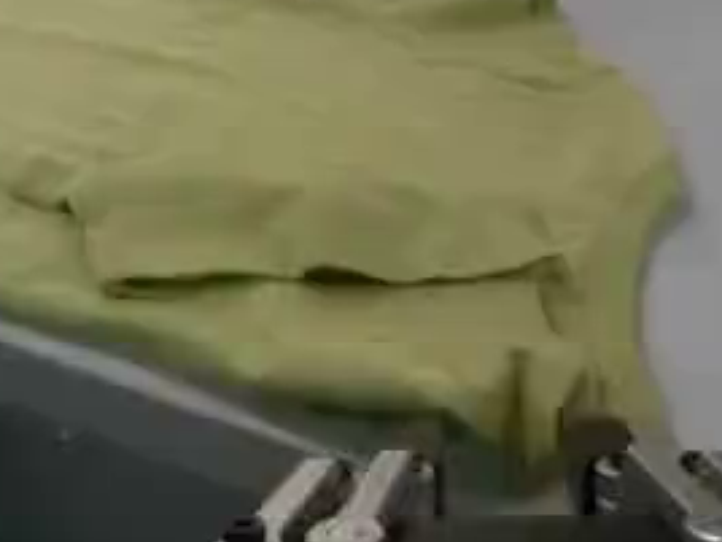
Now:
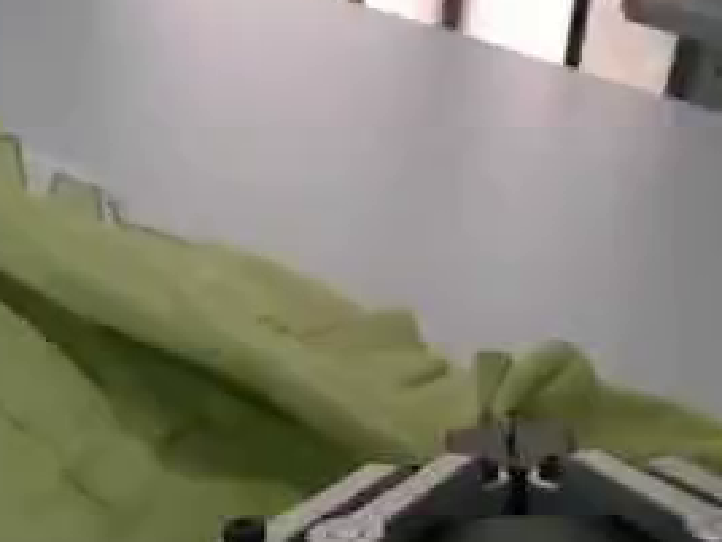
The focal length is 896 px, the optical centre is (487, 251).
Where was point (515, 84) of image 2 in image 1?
out of view
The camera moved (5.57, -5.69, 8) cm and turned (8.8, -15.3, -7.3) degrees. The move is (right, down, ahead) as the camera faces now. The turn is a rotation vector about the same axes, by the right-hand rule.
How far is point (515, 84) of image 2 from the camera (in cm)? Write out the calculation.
Same point in image 1: out of view, so can't triangulate
Depth by eye ≈ 66.6 cm
